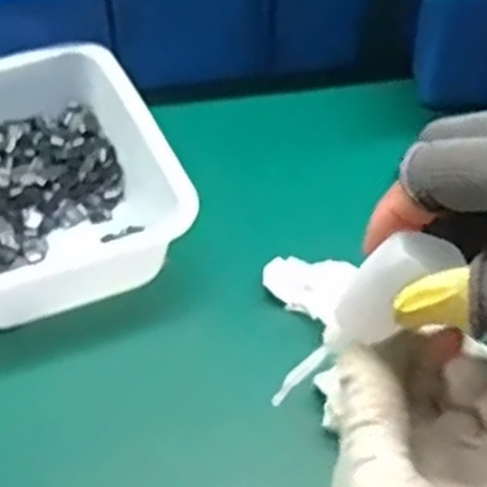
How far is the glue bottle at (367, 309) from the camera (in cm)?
34.8
